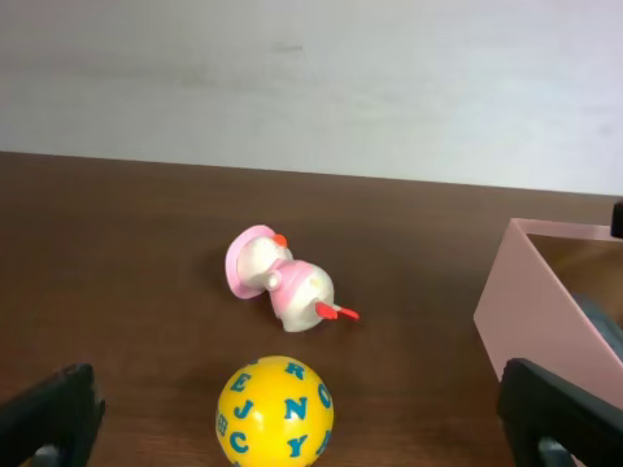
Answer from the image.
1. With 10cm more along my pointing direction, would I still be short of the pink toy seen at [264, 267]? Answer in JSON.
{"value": true}
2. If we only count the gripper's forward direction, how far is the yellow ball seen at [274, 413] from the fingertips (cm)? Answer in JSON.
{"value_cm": 8.7}
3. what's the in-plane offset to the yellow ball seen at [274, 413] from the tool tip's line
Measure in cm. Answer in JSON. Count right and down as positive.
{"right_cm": -1.5, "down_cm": 11.0}
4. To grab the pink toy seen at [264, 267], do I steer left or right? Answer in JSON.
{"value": "left"}
